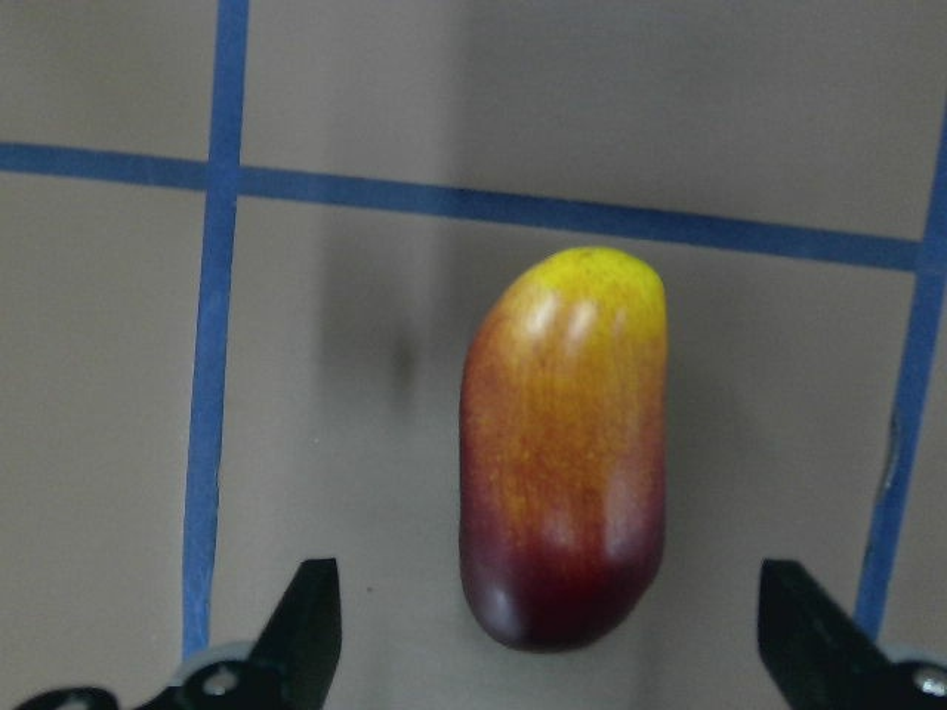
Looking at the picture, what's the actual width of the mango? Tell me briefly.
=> roughly 2.2 inches
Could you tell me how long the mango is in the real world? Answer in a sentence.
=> It's about 4.3 inches long.
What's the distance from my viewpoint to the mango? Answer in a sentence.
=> It's about 6.9 inches away.
